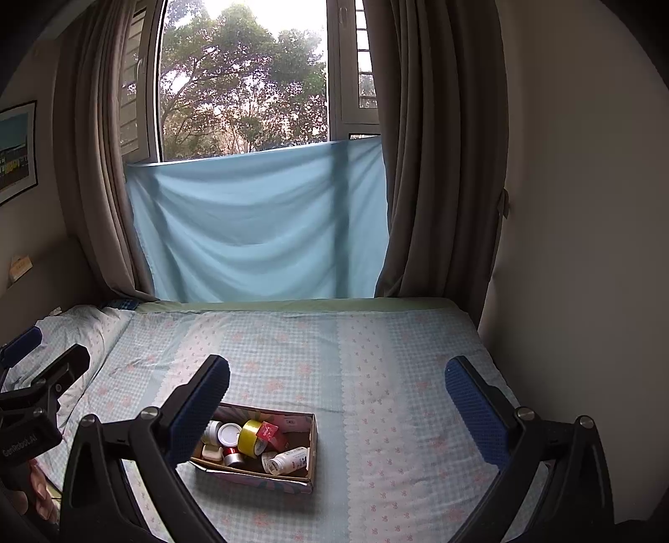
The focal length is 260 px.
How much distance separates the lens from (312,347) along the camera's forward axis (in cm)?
83.4

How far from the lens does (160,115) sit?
2.654 ft

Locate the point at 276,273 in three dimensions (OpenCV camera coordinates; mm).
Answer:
(-290, -62, 1224)

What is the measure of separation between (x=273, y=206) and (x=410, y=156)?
0.61 metres

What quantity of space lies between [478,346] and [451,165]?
65.2 cm

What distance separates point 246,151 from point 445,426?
48.80 inches

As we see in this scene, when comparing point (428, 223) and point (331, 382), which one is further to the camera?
point (428, 223)

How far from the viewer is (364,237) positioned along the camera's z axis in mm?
1144

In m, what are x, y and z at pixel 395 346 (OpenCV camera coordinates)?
(0.198, 0.201, 0.820)

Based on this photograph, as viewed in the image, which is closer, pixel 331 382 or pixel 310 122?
pixel 331 382

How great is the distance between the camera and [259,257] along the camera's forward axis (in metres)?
1.18

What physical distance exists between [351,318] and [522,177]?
846 millimetres

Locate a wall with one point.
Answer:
[586, 209]

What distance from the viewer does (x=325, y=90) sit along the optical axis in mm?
836

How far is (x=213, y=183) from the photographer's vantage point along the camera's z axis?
98.9 centimetres

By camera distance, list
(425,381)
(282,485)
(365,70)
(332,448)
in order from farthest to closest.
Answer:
1. (365,70)
2. (425,381)
3. (332,448)
4. (282,485)

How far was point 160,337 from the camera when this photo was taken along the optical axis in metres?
0.85

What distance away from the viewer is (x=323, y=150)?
944mm
